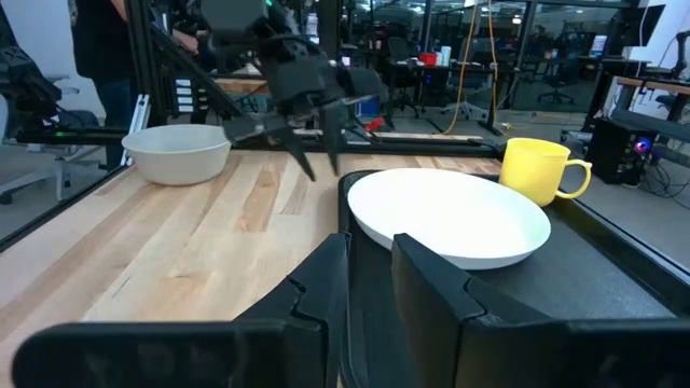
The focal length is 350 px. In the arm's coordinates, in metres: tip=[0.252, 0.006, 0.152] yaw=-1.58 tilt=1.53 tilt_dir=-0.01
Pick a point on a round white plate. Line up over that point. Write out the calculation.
Round white plate: pixel (478, 222)
Where the gripper would land: below the picture
Error right in the picture ≈ 0.168 m
Error up in the picture ≈ 0.323 m
Picture right, in the arm's axes = (cos(yaw), sin(yaw)) = (cos(-1.58), sin(-1.58)) = (-0.009, -1.000)
Picture up, in the arm's axes = (-sin(yaw), cos(yaw)) = (1.000, -0.009)
Move = error right × picture right + error up × picture up = 0.168 × (-0.009, -1.000) + 0.323 × (1.000, -0.009) = (0.321, -0.171) m
New position = tip + move = (0.252, 0.006) + (0.321, -0.171) = (0.573, -0.165) m
Distance to move = √(0.321² + (-0.171)²) = 0.364 m
Lined up to begin with (within 0.02 m)? 0.364 ≥ 0.02, so no
